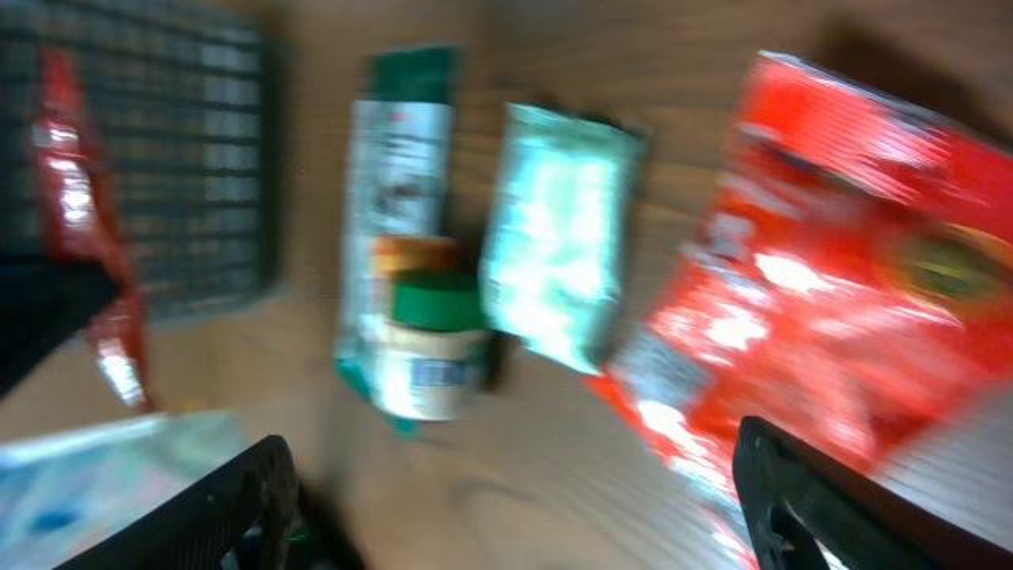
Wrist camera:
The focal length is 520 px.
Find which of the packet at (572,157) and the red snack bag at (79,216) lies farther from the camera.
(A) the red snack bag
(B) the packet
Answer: (B)
